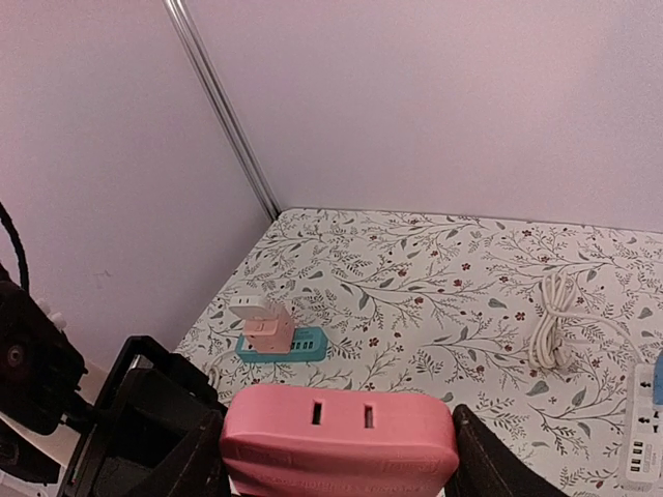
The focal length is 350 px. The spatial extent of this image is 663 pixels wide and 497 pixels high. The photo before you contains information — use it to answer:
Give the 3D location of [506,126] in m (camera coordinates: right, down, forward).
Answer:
(0.294, -0.204, 0.529)

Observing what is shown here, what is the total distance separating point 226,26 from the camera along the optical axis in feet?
2.04

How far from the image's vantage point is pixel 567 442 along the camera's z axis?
32.6cm

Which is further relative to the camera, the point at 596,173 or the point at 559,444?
the point at 596,173

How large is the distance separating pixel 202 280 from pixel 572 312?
2.481ft

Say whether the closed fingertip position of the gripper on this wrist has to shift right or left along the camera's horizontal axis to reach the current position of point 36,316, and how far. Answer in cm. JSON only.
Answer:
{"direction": "left", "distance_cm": 9.7}

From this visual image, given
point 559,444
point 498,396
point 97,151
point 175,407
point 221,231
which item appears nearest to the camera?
point 175,407

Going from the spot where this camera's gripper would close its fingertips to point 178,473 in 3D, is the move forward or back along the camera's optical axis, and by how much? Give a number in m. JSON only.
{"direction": "back", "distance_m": 0.033}

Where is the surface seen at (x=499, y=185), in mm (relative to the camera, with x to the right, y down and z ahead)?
(315, -115, 612)

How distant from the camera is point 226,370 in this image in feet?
1.94

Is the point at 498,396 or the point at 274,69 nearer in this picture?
the point at 498,396

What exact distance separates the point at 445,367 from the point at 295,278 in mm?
362

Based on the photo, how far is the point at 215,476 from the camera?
0.254 feet

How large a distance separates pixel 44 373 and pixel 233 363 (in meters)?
0.55

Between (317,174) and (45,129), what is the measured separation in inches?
23.20

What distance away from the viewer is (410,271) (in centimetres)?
63.5

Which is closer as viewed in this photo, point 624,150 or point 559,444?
point 559,444

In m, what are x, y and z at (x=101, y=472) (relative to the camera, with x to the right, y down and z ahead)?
(-0.089, 0.087, 0.096)

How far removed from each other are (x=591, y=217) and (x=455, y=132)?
0.31m

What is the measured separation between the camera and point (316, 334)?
0.56 metres

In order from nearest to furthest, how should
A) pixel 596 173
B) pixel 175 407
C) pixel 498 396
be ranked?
pixel 175 407
pixel 498 396
pixel 596 173

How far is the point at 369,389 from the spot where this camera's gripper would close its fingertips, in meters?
0.43

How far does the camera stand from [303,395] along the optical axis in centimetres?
8.7

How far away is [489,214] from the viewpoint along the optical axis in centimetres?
66.8

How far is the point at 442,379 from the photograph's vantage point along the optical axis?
0.46m

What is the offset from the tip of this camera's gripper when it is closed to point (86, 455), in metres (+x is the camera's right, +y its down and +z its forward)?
(-0.104, 0.035, 0.012)

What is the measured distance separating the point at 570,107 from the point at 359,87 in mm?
373
